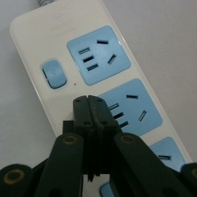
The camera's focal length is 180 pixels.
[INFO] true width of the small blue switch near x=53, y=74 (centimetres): 1.2
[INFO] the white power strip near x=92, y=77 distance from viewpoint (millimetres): 117
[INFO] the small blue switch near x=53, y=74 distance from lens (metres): 0.116
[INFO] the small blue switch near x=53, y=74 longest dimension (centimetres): 1.8
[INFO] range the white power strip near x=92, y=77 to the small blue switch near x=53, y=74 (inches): 1.0
